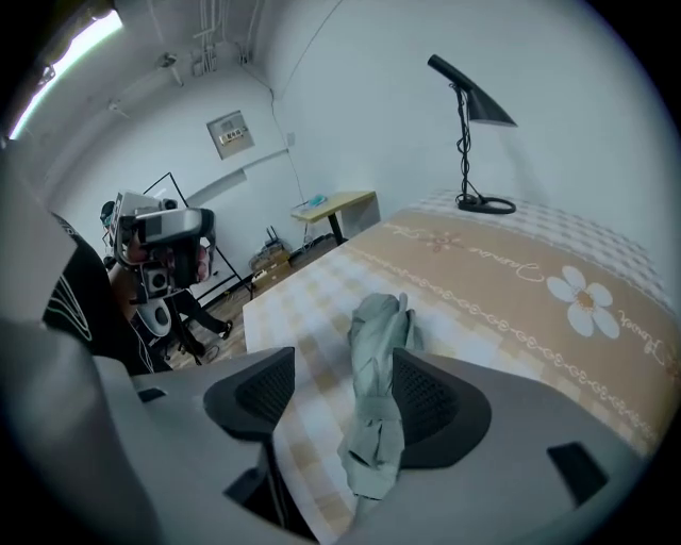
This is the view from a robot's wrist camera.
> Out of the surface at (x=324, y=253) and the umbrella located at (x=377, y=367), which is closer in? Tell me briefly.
The umbrella located at (x=377, y=367), I think.
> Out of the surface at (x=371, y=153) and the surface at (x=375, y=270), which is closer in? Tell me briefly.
The surface at (x=375, y=270), I think.
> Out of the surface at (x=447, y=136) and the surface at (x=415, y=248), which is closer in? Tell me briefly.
The surface at (x=415, y=248), I think.
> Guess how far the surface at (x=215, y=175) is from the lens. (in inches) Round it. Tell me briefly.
Maybe 59 inches.
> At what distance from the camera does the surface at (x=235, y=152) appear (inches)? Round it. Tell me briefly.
60 inches or so.
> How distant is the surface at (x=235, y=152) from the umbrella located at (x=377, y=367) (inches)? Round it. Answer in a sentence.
They're about 97 inches apart.
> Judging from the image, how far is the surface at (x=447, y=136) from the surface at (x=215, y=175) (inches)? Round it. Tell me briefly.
Best guess: 91 inches.
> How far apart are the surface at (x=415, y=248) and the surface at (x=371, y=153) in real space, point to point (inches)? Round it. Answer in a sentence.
I get 40 inches.
